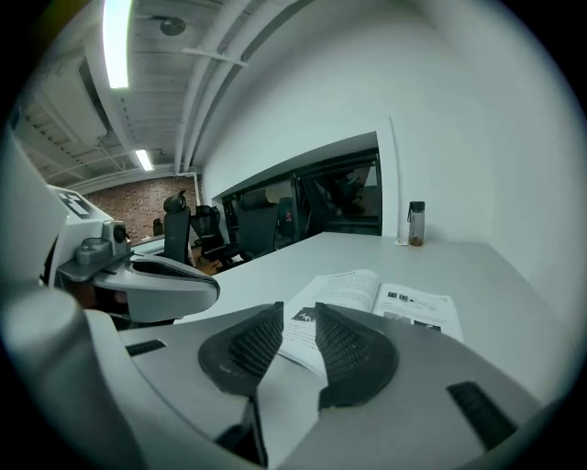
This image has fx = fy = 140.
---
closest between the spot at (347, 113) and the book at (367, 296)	The book at (367, 296).
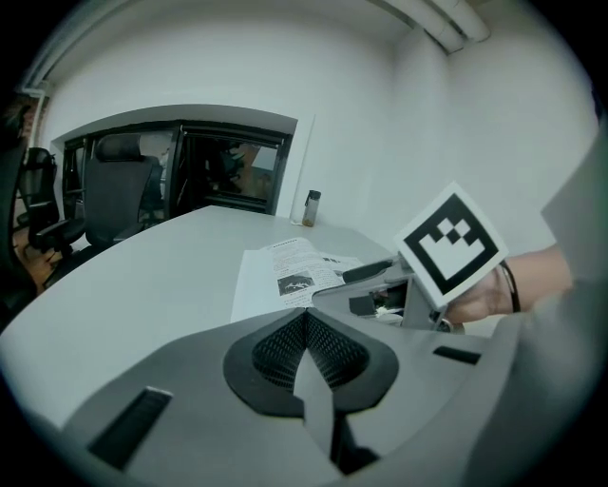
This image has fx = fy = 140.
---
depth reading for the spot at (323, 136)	30.5 in.
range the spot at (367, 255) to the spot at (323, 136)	29.8 in.
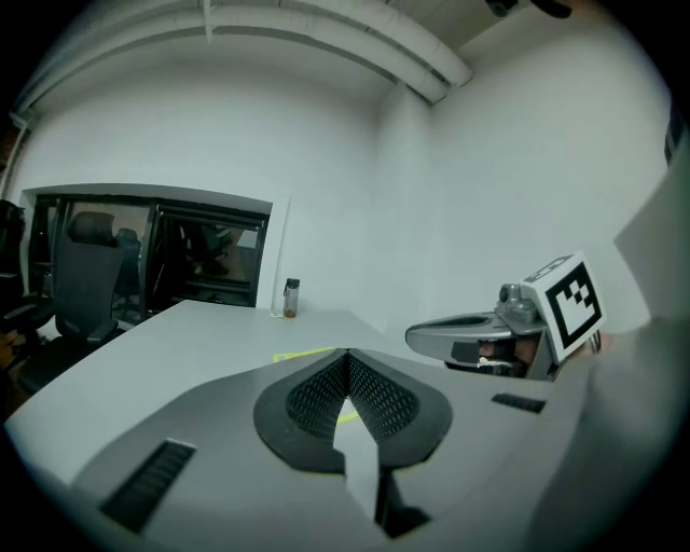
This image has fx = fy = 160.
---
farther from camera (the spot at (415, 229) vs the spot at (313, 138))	The spot at (313, 138).
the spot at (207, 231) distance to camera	40.8 in.
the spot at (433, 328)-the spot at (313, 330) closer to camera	The spot at (433, 328).
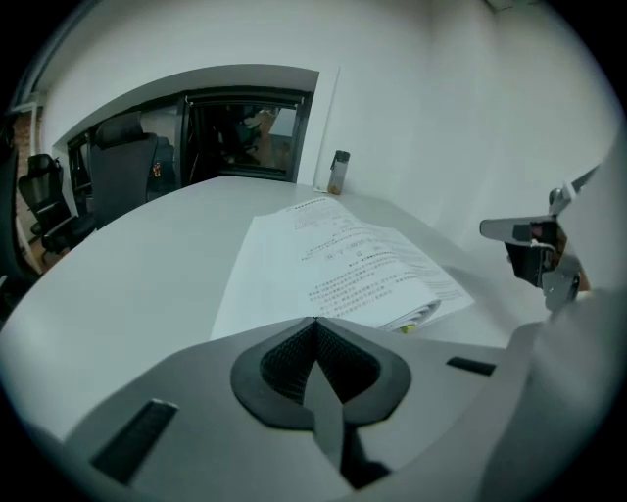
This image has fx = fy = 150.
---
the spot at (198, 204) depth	11.6 in.
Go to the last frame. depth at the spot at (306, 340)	3.5 in.
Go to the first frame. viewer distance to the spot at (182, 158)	103.6 in.
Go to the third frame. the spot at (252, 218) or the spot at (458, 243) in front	The spot at (458, 243).
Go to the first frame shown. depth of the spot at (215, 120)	70.9 in.
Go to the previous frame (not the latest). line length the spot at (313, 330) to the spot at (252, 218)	35.0 in.
